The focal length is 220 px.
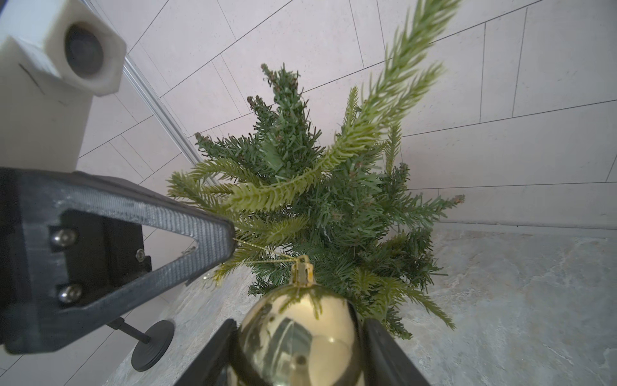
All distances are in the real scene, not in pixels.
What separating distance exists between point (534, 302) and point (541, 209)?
0.553 feet

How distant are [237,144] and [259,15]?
13.30 inches

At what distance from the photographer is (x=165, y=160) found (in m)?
0.729

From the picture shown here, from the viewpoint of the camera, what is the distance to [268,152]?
15.8cm

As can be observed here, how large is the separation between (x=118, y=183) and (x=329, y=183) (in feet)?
0.396

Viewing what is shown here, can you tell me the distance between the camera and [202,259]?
9.1 centimetres

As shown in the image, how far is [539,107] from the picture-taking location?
307mm

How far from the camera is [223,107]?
1.920ft

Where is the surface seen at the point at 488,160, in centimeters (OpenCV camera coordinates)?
(33.3, -7.2, 37.7)

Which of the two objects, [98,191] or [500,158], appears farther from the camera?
[500,158]

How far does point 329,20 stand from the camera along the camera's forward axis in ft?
1.160

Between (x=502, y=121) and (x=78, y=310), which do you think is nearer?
(x=78, y=310)

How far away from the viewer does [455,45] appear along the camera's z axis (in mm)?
304

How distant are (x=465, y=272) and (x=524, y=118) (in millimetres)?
246

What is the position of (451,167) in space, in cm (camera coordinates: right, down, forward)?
(29.3, -6.7, 41.5)

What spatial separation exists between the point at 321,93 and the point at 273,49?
12.1 centimetres

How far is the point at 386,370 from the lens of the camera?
0.069 metres

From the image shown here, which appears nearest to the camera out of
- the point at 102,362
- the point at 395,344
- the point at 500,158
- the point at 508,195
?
the point at 395,344

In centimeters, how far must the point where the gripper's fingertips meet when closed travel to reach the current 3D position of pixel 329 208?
8.2

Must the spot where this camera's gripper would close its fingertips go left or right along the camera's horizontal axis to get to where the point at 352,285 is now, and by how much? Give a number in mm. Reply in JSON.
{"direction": "right", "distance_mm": 41}

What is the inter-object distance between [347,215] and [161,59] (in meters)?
0.686

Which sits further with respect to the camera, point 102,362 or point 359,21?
point 102,362

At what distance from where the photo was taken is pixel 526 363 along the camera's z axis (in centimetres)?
28.1

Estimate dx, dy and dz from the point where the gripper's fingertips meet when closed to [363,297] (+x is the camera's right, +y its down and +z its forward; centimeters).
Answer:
(5.2, 2.0, 8.0)

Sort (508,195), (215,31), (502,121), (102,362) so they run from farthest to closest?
(102,362) → (215,31) → (508,195) → (502,121)

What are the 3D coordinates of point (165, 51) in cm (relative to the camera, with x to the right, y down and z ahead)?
(-34.2, -36.6, 55.3)

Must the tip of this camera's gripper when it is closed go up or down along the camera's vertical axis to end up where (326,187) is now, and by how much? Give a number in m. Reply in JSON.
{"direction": "up", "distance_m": 0.062}
